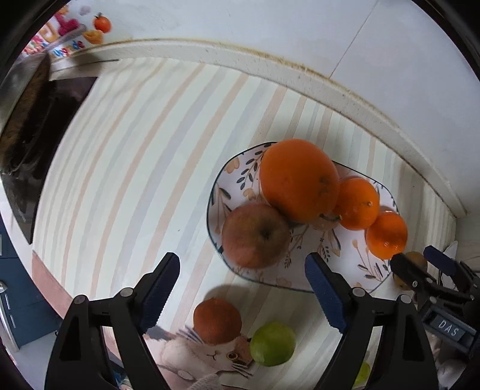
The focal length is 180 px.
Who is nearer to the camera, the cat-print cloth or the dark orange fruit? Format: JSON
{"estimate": "dark orange fruit"}
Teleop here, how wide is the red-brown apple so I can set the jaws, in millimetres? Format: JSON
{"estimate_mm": 61}
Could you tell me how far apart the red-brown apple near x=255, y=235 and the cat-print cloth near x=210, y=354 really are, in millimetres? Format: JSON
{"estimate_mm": 195}
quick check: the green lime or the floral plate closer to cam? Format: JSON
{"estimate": "green lime"}
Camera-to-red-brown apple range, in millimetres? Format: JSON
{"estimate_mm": 144}
